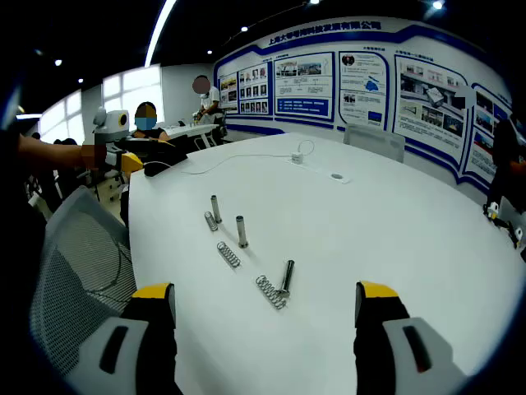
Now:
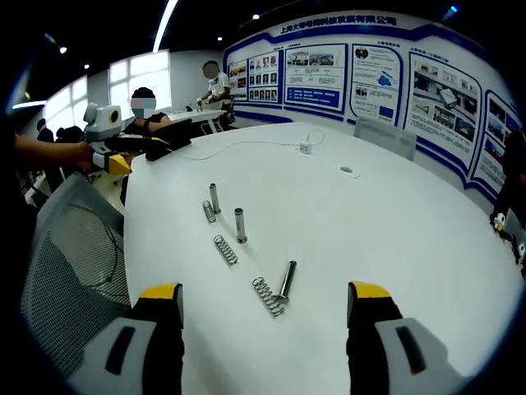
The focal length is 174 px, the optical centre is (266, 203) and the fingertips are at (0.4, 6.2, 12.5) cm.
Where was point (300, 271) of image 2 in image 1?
[298, 269]
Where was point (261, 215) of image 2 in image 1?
[260, 222]
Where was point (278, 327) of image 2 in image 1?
[281, 319]
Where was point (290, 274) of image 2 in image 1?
[289, 272]
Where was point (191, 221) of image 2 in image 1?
[194, 231]
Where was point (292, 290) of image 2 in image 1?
[292, 285]
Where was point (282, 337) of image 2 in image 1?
[285, 329]
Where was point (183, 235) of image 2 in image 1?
[188, 244]
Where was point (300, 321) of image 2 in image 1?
[302, 314]
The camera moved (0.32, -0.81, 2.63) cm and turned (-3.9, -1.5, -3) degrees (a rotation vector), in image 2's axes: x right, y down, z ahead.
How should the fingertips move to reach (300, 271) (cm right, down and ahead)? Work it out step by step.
Match in image 1: (298, 269)
Lens distortion: small
With the camera's turn undone = (298, 269) rotated by (3.9, 1.5, 3) degrees = (299, 258)
Parallax in y = 258 - 271 = -13 px
Pixels from centre = 258 - 203 = 55 px
Depth = (focal length · move down - pixels from centre · move ahead) / parallax = (174 · (-0.81) - 55 · 2.63) / (-13) = (-140.94 - 144.65) / (-13) = -285.59 / (-13) = 22.0 cm
Right of the camera ≈ 4.7 cm
Down from the camera ≈ 9.2 cm
Offset = (right, down, depth) - fingertips = (4.7, 9.2, 22.0) - (0.4, 6.2, 12.5) = (4.3, 3.0, 9.5) cm
Between the fingers? no
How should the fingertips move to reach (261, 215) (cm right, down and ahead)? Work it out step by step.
Match in image 1: (260, 222)
Lens distortion: small
With the camera's turn undone = (260, 222) rotated by (3.9, 1.5, 3) degrees = (264, 210)
Parallax in y = 210 - 215 = -5 px, too small to triangulate
Depth by eye ≈ 31.3 cm
Right of the camera = (x - centre x) · depth / focal length = (261 - 266) · 31.3 / 174 = -0.9 cm
Down from the camera = (y - centre y) · depth / focal length = (215 - 203) · 31.3 / 174 = 2.2 cm
Offset = (right, down, depth) - fingertips = (-0.9, 2.2, 31.3) - (0.4, 6.2, 12.5) = (-1.3, -4.0, 18.8) cm
Between the fingers? no
